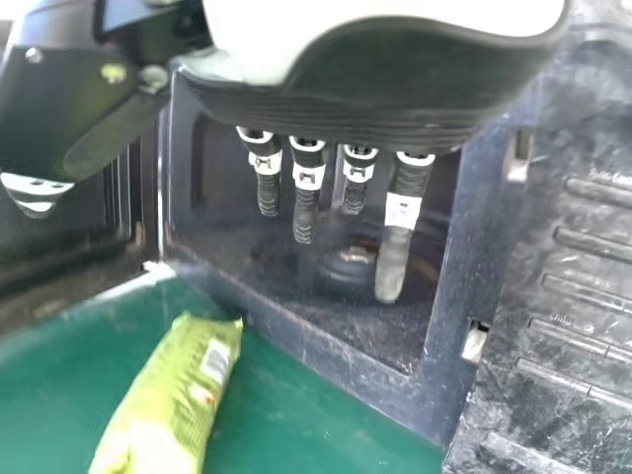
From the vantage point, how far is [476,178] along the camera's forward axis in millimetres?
154

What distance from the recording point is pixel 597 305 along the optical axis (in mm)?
99

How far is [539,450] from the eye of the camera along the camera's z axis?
0.368ft

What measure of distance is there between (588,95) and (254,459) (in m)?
0.238

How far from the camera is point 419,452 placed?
0.606 feet

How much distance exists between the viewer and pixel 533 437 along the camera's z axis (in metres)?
0.114

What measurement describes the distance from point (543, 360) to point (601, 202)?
0.200 feet

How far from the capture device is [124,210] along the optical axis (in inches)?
12.69

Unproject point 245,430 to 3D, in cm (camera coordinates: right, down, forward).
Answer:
(-5.3, 13.6, 19.7)

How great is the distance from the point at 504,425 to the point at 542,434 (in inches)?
0.69

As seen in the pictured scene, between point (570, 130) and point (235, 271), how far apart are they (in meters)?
0.280

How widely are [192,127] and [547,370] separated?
347 millimetres

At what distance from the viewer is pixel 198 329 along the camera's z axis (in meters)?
0.226

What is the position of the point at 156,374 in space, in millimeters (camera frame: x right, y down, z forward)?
(-93, 86, 168)

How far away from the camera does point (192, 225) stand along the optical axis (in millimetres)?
365

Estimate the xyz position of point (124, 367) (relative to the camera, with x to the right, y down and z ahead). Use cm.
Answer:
(-15.5, 11.7, 23.0)

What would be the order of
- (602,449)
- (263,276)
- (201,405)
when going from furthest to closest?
1. (263,276)
2. (201,405)
3. (602,449)

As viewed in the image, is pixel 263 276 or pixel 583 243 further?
pixel 263 276

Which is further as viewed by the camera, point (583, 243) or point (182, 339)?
point (182, 339)

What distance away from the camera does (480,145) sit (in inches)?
5.94

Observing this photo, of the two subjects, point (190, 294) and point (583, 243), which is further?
point (190, 294)

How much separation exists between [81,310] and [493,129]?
0.356 m

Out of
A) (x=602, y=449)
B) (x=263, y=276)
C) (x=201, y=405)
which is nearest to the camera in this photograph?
(x=602, y=449)
